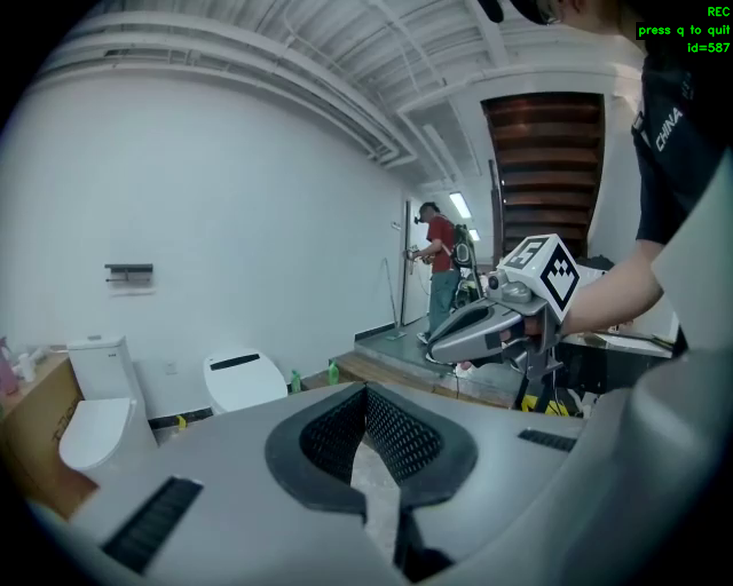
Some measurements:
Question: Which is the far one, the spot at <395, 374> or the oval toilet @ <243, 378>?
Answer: the spot at <395, 374>

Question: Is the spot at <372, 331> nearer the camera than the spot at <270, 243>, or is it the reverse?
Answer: the spot at <270, 243>

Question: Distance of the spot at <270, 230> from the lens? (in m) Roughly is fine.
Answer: around 1.15 m

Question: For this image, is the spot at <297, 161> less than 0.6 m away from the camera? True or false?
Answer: false

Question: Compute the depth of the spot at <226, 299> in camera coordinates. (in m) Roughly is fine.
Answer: around 0.97 m

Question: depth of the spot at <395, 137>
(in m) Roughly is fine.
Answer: around 1.43 m

